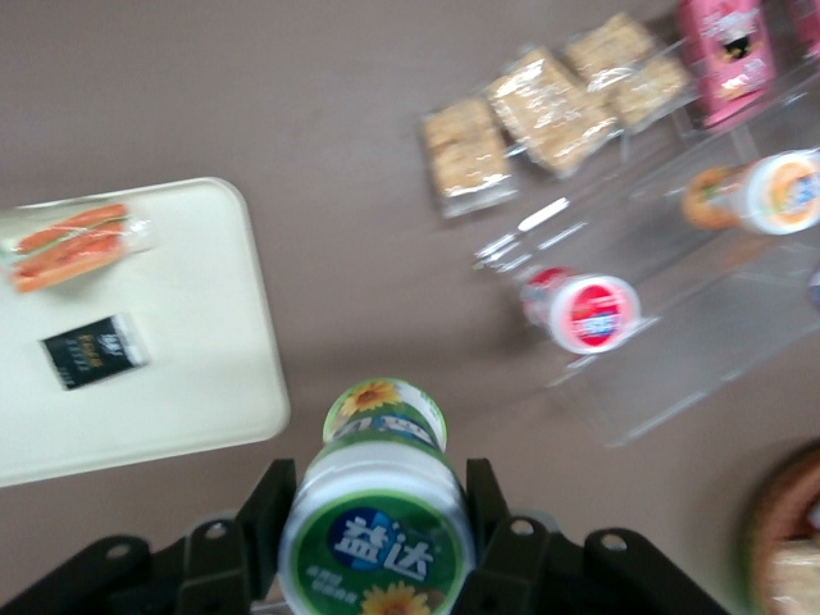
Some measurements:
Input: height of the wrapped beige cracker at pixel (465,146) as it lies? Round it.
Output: It stands 0.06 meters high.
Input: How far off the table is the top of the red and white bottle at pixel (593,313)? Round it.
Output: It reaches 0.17 meters.
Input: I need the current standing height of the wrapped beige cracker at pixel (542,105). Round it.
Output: I'd say 0.05 meters.
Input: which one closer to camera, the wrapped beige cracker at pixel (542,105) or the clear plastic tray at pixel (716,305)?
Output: Pretty sure it's the wrapped beige cracker.
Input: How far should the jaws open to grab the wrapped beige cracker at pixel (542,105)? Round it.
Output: Just about 0.07 meters.
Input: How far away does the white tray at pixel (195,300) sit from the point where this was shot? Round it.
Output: Roughly 0.49 meters.
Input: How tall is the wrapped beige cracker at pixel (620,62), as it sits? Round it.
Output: I'd say 0.06 meters.
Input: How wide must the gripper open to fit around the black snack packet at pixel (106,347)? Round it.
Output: About 0.05 meters across.
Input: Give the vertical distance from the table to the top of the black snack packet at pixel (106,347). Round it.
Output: It reaches 0.03 meters.
